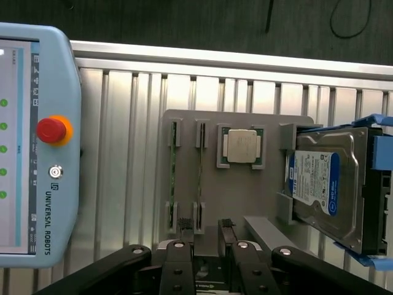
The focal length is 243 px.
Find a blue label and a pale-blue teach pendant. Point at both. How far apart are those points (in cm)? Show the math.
Blue label: at (322, 190), depth: about 24.0 cm
Pale-blue teach pendant: at (37, 147), depth: about 28.9 cm
Difference in the image plane: about 32.1 cm
Depth difference = 28.9 - 24.0 = 4.9 cm
Distance = sqrt(difference in the image plane^2 + depth difference^2) = sqrt(32.1^2 + 4.9^2) = 32.5 cm
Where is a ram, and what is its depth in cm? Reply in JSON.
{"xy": [200, 175], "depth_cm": 32.5}
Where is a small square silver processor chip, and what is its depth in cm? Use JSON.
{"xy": [241, 146], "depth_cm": 31.7}
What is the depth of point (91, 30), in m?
1.151
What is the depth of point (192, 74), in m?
0.334
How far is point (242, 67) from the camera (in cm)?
34.2
